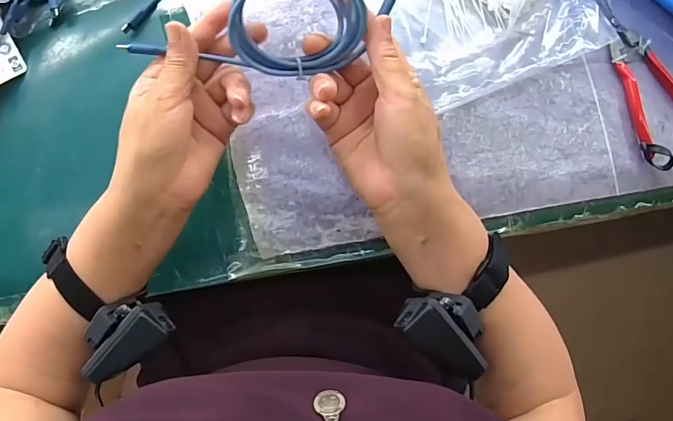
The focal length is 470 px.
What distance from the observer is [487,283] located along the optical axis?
30.2 centimetres

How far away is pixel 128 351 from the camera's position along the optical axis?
10.79 inches

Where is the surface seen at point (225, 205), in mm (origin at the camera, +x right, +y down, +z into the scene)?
(-88, -4, 365)

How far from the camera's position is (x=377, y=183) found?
0.986 feet

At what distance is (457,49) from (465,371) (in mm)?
250

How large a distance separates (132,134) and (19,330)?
0.172 meters

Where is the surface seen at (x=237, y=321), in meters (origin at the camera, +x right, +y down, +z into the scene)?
(-0.084, 0.095, 0.388)

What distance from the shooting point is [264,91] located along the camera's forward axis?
14.64 inches

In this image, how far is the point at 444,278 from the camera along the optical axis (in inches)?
12.20

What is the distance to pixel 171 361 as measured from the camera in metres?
0.366

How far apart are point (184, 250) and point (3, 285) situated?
187 mm

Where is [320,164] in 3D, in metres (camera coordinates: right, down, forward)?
(-0.012, -0.036, 0.370)

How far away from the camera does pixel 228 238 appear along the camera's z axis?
0.363m

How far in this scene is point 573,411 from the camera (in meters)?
0.317

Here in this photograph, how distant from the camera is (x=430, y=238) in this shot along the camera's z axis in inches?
11.77
